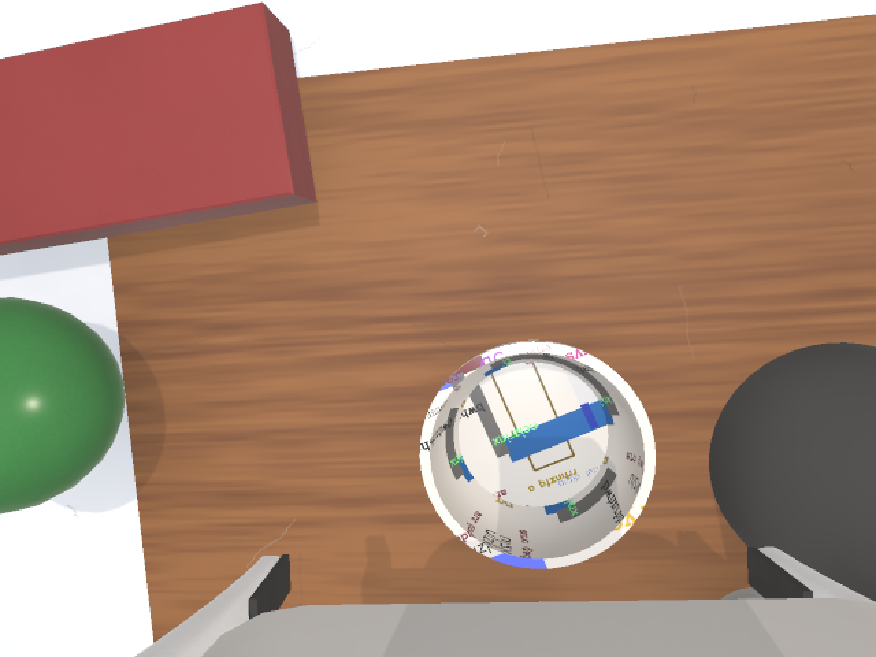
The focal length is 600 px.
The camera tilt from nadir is 9°.
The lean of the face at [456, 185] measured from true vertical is 90°.
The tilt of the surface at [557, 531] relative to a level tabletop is 74°.
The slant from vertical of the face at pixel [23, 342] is 27°.
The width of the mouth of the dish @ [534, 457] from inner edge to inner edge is 6.1 cm.
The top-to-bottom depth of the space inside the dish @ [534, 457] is 2.3 cm.
